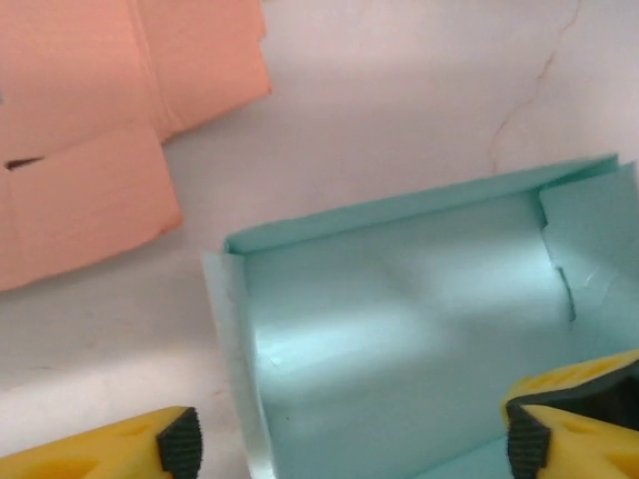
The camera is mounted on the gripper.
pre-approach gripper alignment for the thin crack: 0.102 m to the right, 0.085 m up
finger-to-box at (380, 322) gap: 0.077 m
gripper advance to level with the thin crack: 0.168 m
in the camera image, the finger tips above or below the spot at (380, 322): below
